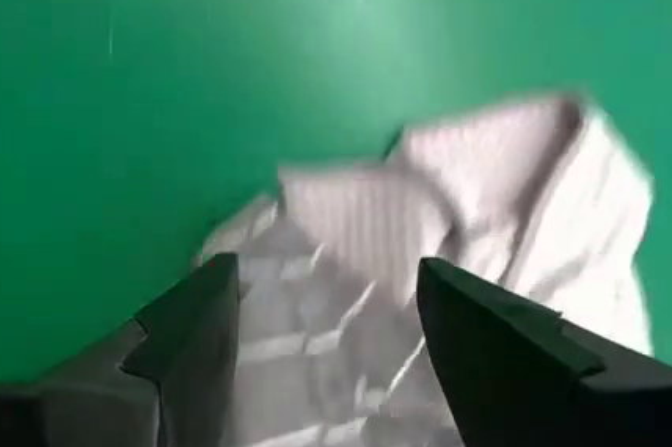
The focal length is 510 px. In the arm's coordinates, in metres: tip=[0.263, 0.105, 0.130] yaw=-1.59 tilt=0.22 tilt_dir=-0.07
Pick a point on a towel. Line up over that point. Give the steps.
Towel: at (369, 225)
Spot straight below the gripper: (299, 179)
Gap right in the picture ≈ 0.034 m
Gap up in the picture ≈ -0.022 m
Picture right, in the arm's axes = (cos(yaw), sin(yaw)) = (cos(-1.59), sin(-1.59)) = (-0.019, -1.000)
Picture up, in the arm's axes = (-sin(yaw), cos(yaw)) = (1.000, -0.019)
Move = gap right × picture right + gap up × picture up = 0.034 × (-0.019, -1.000) + (-0.022) × (1.000, -0.019) = (-0.023, -0.034) m
Goal = tip + move = (0.263, 0.105) + (-0.023, -0.034) = (0.240, 0.071) m
Distance to move = √((-0.023)² + (-0.034)²) = 0.041 m
Lined up before the move (within 0.02 m)? 0.041 ≥ 0.02, so no
